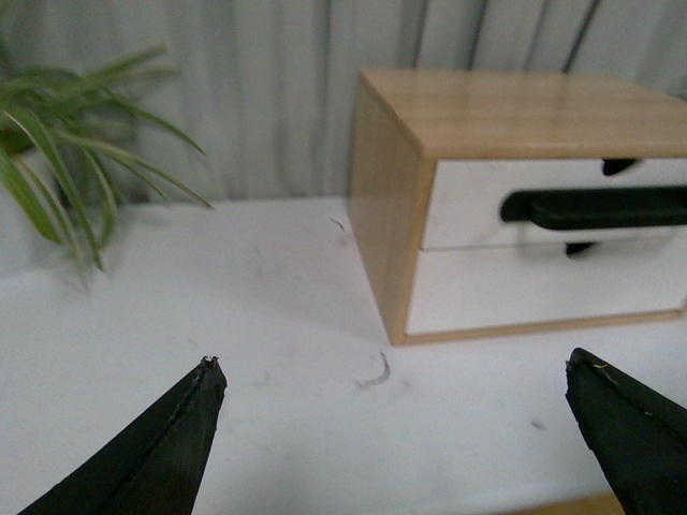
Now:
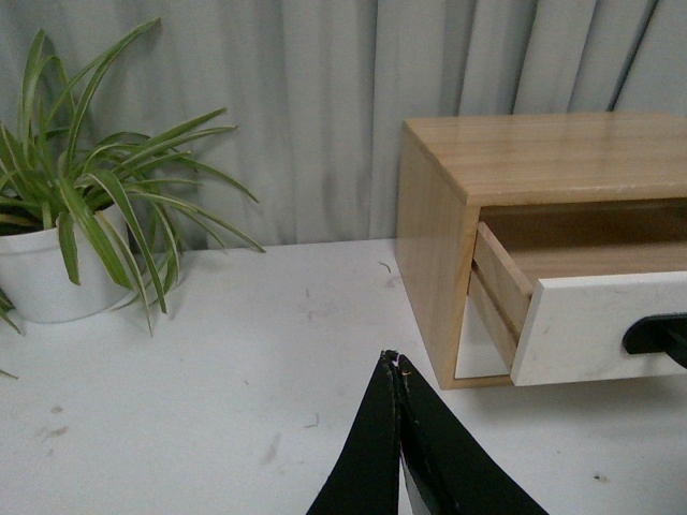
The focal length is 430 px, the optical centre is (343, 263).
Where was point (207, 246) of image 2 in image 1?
[148, 199]
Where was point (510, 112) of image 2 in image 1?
[468, 67]
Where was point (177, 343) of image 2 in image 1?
[116, 303]
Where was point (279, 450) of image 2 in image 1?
[227, 409]
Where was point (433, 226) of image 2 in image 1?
[387, 182]
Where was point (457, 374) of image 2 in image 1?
[408, 332]
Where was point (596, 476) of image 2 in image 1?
[534, 424]
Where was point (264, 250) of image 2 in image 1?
[211, 206]
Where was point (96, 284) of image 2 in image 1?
[20, 239]
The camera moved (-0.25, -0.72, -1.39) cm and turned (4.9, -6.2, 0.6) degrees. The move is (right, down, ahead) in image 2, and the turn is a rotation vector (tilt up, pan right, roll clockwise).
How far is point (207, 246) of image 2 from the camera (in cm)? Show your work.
Match in image 1: (148, 199)
Lens distortion: small
With the camera's turn undone = (148, 199) rotated by (-4.9, 6.2, -0.6) degrees = (203, 240)
Disparity in y = 240 - 246 = -6 px, too small to triangulate
Depth ~ 64.8 cm
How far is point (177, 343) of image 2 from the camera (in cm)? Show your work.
Match in image 1: (116, 303)
Lens distortion: small
With the camera's turn undone = (116, 303) rotated by (-4.9, 6.2, -0.6) degrees = (171, 340)
Disparity in x = 171 - 177 = -6 px, too small to triangulate
Depth ~ 47.3 cm
